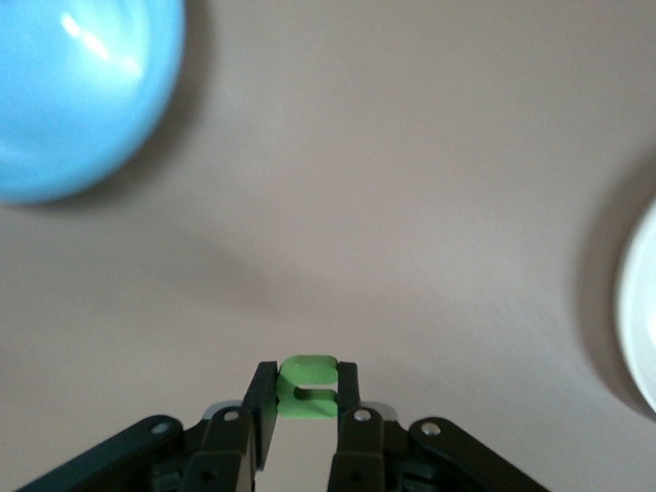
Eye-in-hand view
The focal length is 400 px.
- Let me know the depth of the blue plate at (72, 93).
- Approx. 23.1cm.
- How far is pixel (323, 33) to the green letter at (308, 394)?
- Approx. 19.9cm.
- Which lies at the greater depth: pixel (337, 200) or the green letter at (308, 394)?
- Pixel (337, 200).
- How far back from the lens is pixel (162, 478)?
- Approx. 10.6cm.
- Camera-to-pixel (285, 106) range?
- Approx. 23.5cm.
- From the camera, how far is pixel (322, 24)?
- Approx. 23.1cm.
